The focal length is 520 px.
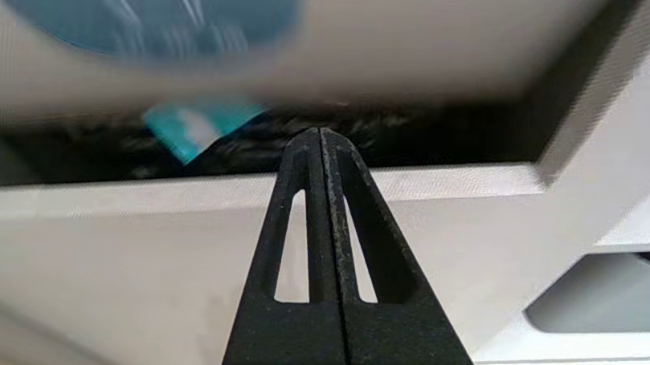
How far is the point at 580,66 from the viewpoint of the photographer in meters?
0.188

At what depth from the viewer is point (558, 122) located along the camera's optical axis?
8.30 inches

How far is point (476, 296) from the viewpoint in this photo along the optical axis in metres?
0.386

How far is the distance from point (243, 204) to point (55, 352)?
38.0 cm

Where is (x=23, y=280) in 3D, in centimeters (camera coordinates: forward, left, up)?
(33.4, 20.4, -6.6)

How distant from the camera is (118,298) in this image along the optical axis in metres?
0.381

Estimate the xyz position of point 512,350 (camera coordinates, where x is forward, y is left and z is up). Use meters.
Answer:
(0.722, -0.244, -0.223)

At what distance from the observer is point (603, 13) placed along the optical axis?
6.63 inches

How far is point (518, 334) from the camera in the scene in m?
0.733

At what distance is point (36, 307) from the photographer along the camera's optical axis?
39.6cm

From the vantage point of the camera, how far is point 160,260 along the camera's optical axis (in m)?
0.308

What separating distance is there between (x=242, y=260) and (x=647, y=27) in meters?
0.233

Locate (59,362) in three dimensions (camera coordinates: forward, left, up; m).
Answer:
(0.515, 0.275, -0.186)

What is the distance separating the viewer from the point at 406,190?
0.254 meters
